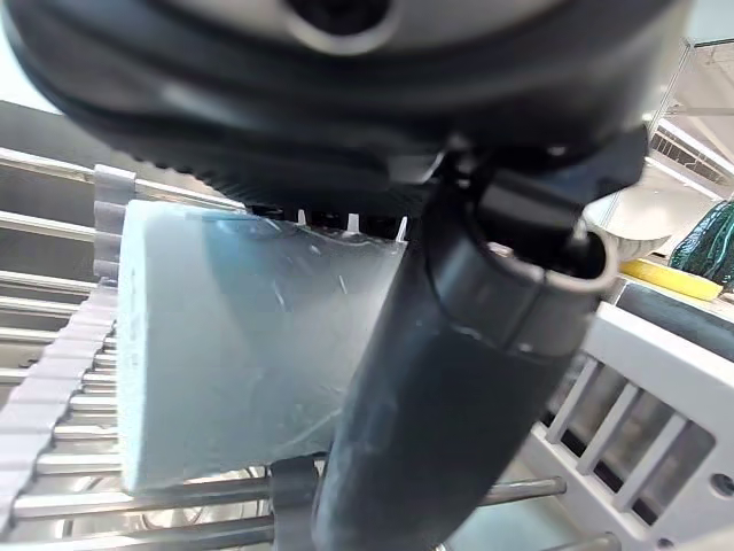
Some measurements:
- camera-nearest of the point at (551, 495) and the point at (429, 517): The point at (429, 517)
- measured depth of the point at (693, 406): 12.9 cm
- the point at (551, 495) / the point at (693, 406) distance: 7.1 cm
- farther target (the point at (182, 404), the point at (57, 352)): The point at (57, 352)
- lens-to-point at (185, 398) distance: 7.2 cm
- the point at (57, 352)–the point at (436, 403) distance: 16.4 cm
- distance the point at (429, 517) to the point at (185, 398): 5.5 cm
